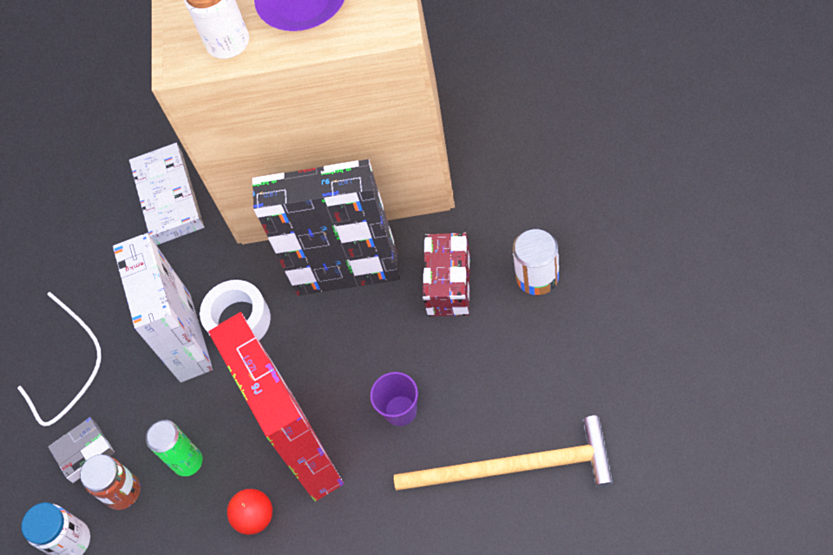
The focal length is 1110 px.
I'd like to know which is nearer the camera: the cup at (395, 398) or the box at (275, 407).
the box
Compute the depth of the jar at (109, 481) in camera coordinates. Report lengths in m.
1.74 m
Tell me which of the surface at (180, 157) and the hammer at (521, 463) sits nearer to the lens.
the hammer at (521, 463)
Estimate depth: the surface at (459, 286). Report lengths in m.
1.86 m
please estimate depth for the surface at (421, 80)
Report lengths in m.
1.68 m
